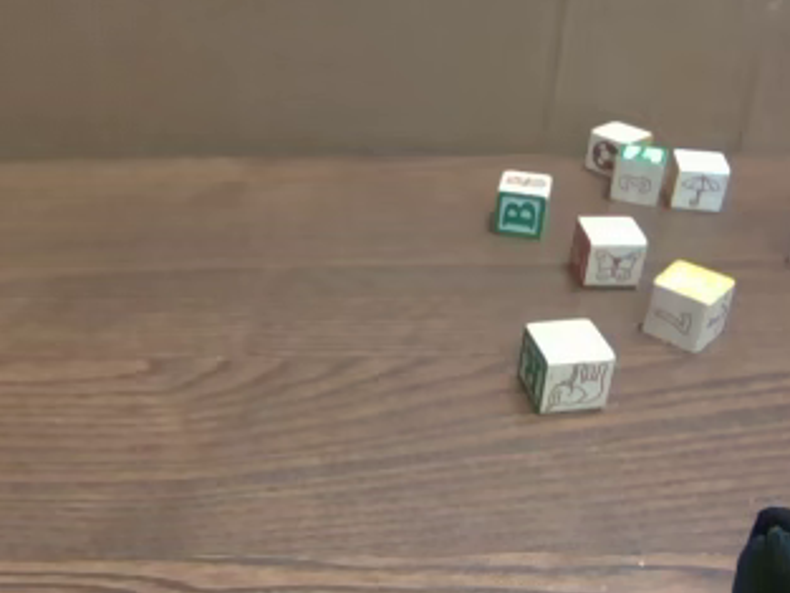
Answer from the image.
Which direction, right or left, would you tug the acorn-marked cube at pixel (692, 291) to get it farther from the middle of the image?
right
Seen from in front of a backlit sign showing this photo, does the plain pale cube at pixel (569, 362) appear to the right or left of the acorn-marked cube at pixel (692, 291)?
left
